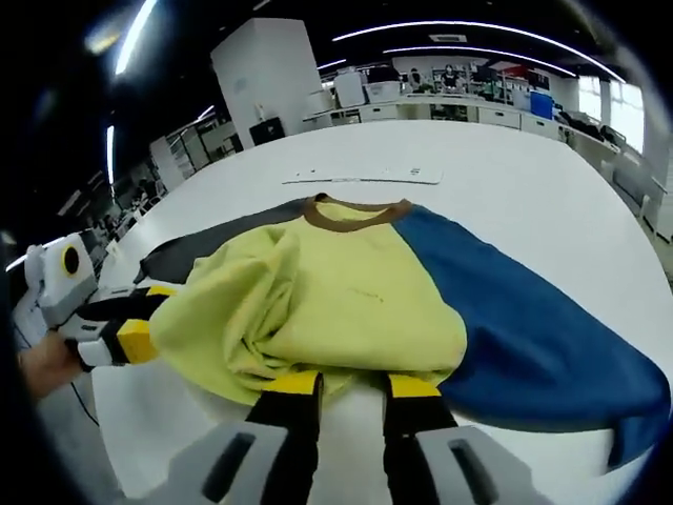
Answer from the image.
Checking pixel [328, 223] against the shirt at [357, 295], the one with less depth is the shirt at [357, 295].
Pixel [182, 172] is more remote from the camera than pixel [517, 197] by 3954 millimeters.
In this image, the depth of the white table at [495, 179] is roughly 259 millimeters.
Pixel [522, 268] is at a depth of 146 millimeters.
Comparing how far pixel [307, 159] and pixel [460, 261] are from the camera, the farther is pixel [307, 159].
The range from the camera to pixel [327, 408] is 113 millimeters.
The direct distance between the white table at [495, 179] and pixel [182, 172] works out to 6501 millimeters.
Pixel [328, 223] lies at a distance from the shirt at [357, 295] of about 118 millimeters.
